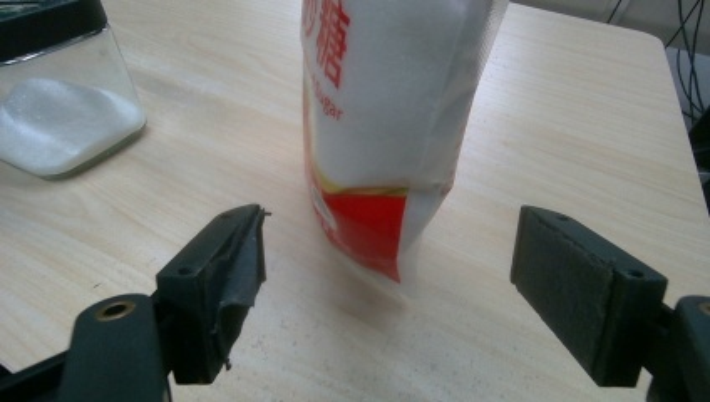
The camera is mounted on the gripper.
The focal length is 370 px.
Q: Which of the surface at 628,310 or the jar seen at 61,101 is the shorter distance from the camera?
A: The surface at 628,310, I think.
Q: Looking at this photo, is the surface at 414,297 or the bag seen at 385,126 farther from where the picture was taken?
A: The surface at 414,297 lies farther out.
Q: Which is the closer of the two, the surface at 531,109 or the surface at 312,374?
A: The surface at 312,374, I think.
Q: Estimate the camera's range to the surface at 290,359.
A: 147 mm or so.
Q: From the camera's point of view, is the surface at 345,305 or the surface at 246,136 farther away?
A: The farther one is the surface at 246,136.
Q: Determine the distance from the bag seen at 385,126 to the surface at 628,310.
A: It comes to 71 mm.
Q: Roughly how far is the surface at 246,136 from the jar seen at 61,101 in the actual scene?
A: About 99 mm.
